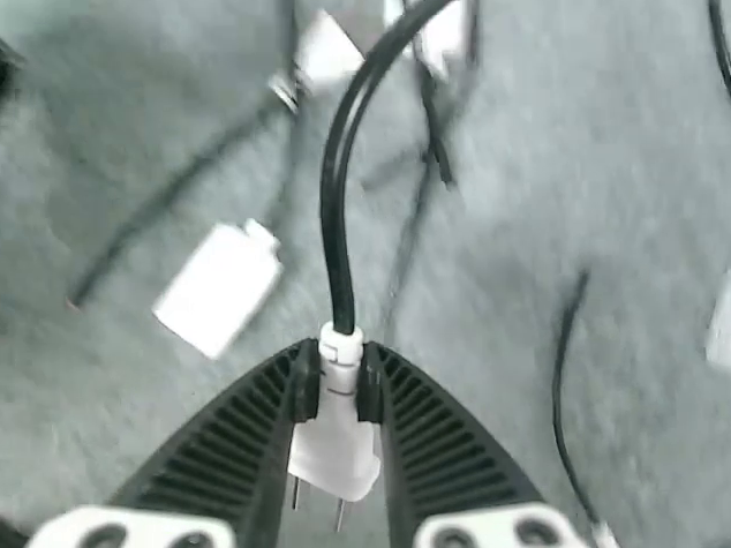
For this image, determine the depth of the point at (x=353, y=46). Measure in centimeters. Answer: 23.6cm
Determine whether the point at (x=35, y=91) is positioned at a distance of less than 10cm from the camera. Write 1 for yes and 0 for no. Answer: 0
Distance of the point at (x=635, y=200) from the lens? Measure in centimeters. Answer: 25.7cm
